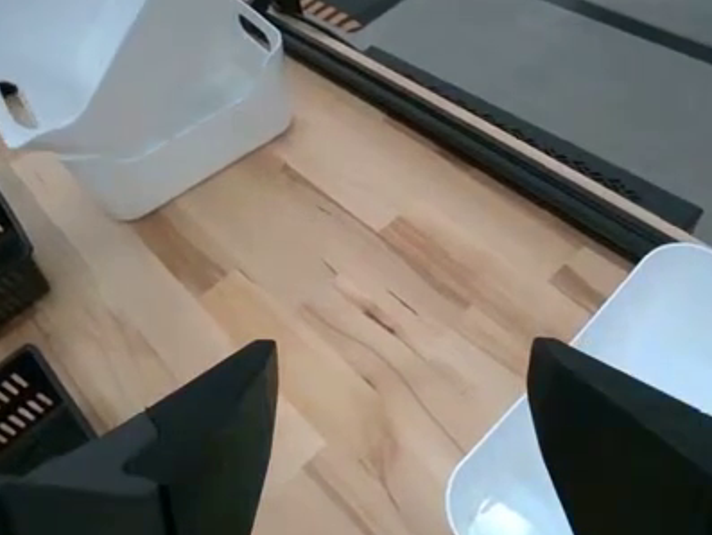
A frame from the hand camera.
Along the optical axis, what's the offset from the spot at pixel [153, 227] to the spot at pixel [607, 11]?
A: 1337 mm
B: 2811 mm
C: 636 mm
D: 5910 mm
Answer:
A
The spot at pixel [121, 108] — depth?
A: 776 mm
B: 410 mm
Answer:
B
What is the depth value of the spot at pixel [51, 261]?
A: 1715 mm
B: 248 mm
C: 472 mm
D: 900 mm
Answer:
C
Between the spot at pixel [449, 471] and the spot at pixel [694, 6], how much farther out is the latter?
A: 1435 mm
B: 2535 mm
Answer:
A
